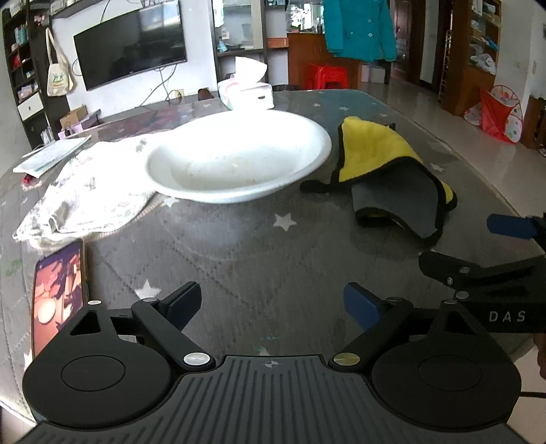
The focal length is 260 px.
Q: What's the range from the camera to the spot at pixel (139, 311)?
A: Somewhere near 0.087 meters.
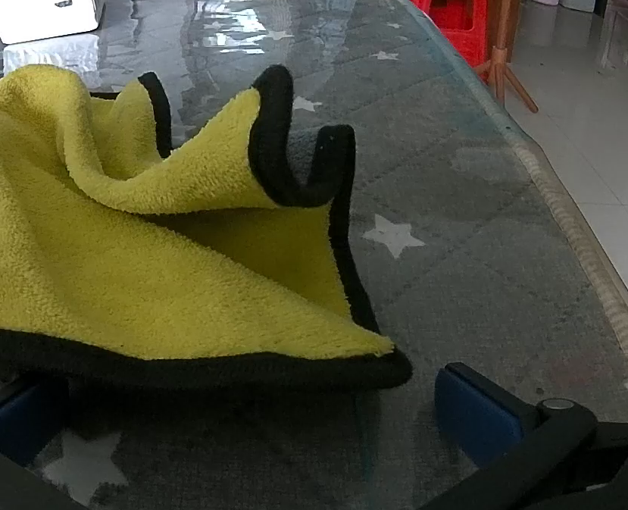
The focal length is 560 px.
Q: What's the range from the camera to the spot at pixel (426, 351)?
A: Somewhere near 0.180 meters.
